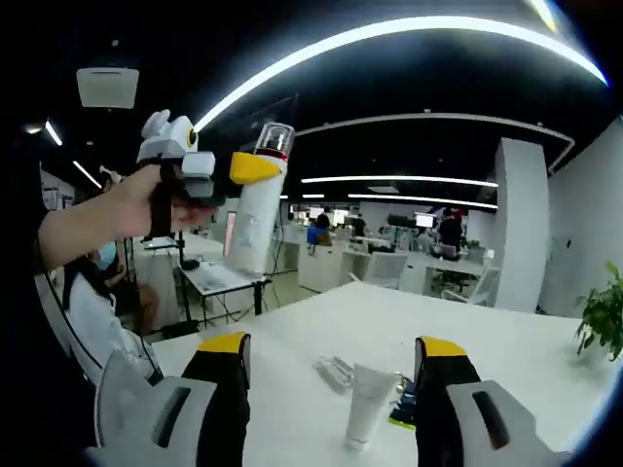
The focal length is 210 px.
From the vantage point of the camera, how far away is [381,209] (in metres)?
6.21

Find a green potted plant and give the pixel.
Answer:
[605, 316]

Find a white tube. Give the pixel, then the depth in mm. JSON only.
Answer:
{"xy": [368, 404], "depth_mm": 202}

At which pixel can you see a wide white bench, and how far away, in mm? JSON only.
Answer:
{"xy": [487, 341], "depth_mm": 508}

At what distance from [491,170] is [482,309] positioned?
437.3 cm

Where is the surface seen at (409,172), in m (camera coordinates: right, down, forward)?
(2.231, -1.815, 4.823)

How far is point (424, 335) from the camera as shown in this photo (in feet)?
2.02

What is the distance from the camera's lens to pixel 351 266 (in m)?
3.03

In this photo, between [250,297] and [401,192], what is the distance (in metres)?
5.22

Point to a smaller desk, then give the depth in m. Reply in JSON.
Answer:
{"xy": [219, 277], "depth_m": 0.695}

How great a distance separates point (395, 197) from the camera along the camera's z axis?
5.89 metres

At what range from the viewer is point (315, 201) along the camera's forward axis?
6.33m

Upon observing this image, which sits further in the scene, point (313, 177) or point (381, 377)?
point (313, 177)

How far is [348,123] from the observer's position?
293.4cm

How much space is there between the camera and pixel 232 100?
6.339 feet

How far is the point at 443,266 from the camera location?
2.27 m

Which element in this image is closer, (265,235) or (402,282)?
(265,235)

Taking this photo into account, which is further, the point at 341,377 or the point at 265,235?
the point at 341,377

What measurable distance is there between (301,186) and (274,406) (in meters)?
6.35

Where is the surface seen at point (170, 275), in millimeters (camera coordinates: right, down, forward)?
(-1336, 295, 1409)

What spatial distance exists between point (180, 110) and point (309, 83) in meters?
2.08
